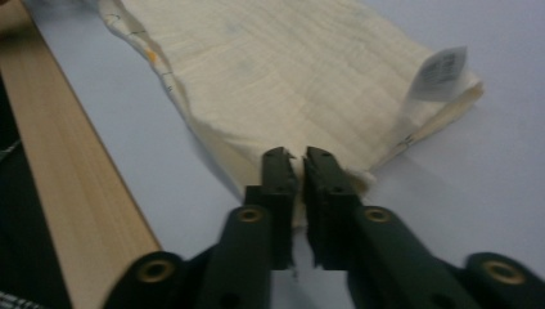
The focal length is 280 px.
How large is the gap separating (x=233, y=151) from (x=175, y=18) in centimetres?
15.3

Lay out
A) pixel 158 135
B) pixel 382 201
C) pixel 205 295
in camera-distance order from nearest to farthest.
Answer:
pixel 205 295 < pixel 382 201 < pixel 158 135

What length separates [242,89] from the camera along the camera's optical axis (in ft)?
0.566

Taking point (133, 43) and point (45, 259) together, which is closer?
point (45, 259)

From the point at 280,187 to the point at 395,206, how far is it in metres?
0.076

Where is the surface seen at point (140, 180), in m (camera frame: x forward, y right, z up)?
(0.157, -0.074, -0.015)

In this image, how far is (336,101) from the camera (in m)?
0.149

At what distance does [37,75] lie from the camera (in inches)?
9.11

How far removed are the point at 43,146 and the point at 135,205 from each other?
9.2 centimetres

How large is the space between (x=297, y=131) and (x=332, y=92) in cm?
3.4

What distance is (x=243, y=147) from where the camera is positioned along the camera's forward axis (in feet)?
0.421

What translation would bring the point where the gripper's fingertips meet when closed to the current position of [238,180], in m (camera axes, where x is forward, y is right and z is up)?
(0.022, -0.025, -0.006)

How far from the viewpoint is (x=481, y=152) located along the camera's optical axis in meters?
0.142

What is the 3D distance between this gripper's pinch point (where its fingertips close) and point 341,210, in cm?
3.9

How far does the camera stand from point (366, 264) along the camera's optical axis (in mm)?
61

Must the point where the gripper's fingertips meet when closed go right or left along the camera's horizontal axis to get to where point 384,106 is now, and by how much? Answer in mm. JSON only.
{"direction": "right", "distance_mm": 44}

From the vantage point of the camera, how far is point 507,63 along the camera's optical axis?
0.566 feet

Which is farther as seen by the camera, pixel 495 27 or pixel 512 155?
pixel 495 27

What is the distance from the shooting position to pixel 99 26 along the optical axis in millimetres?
258

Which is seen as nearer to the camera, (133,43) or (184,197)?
(184,197)

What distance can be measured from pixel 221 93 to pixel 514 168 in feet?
0.526

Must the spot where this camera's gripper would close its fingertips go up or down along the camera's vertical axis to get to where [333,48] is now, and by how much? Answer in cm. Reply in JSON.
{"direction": "up", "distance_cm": 7.2}

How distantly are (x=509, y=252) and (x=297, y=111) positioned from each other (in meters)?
0.115

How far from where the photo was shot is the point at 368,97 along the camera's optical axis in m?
0.140

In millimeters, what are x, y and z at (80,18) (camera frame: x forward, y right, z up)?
(271, -187, 132)

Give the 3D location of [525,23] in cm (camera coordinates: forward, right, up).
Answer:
(19.1, 17.4, 8.9)

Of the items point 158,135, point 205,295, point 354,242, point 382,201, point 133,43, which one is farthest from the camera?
point 133,43
